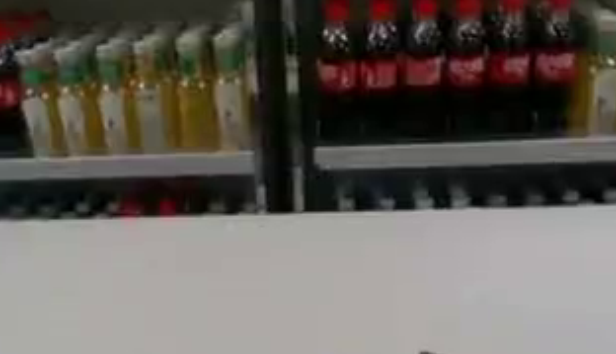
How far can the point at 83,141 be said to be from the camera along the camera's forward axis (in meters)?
1.195

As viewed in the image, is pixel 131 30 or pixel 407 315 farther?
pixel 131 30

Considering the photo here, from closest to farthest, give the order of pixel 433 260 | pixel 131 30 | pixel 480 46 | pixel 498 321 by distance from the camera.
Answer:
pixel 498 321, pixel 433 260, pixel 480 46, pixel 131 30

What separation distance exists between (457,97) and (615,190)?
1.293 ft

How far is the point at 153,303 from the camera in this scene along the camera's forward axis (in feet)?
1.620

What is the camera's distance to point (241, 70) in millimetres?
1162

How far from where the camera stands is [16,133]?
48.04 inches

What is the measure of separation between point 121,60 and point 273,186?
365 mm

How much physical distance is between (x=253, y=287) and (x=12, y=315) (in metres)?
0.187

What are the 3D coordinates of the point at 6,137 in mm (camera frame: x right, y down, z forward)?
(-570, -74, 1221)

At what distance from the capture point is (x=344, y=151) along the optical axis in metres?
1.131

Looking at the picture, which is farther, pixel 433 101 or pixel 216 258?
pixel 433 101

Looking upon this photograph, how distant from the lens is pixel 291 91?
1.046 meters

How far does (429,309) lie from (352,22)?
743mm

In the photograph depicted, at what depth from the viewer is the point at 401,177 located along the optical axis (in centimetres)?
134.7

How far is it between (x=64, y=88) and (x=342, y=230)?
0.762 meters

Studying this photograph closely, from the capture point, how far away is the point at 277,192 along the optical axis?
43.01 inches

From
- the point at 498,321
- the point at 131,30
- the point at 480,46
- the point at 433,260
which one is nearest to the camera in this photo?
the point at 498,321

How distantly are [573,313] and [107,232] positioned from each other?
42.9 cm

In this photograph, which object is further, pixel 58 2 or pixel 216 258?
pixel 58 2

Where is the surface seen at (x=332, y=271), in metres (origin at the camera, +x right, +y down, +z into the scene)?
(0.020, 0.078, 0.536)

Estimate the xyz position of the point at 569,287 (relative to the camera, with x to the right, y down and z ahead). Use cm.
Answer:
(19.6, 8.3, 49.3)

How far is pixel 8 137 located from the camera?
1221 mm
